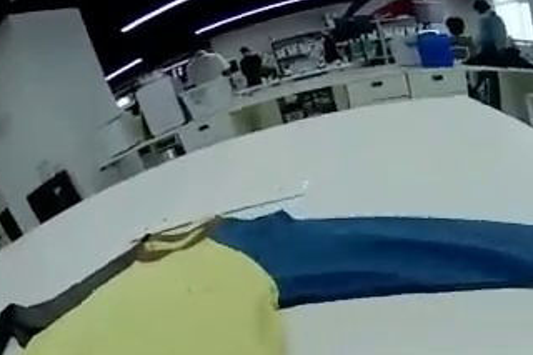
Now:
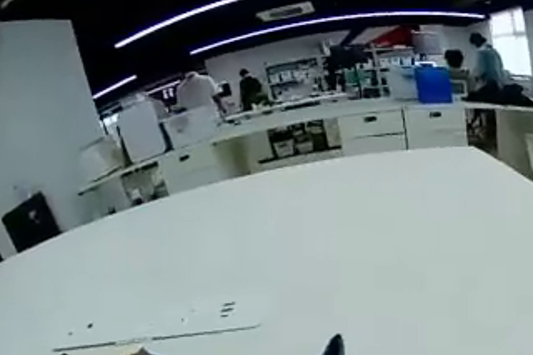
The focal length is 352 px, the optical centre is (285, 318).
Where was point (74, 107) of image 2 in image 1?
[88, 90]
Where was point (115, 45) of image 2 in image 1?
[122, 30]
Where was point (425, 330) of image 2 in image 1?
[417, 186]
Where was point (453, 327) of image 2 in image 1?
[437, 183]
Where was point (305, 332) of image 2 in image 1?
[335, 194]
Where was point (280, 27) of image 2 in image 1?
[283, 2]
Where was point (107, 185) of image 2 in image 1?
[128, 160]
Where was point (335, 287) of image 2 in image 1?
[354, 173]
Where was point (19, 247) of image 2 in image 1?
[44, 220]
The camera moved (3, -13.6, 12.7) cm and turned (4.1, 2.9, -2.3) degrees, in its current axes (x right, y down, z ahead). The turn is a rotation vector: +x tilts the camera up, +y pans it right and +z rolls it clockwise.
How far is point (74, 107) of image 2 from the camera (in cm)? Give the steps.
In image 1: (88, 90)
Lens distortion: too large to triangulate
Depth ≈ 228.7 cm
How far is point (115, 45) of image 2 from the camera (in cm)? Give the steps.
In image 1: (122, 30)
Lens distortion: too large to triangulate
Depth ≈ 352.7 cm
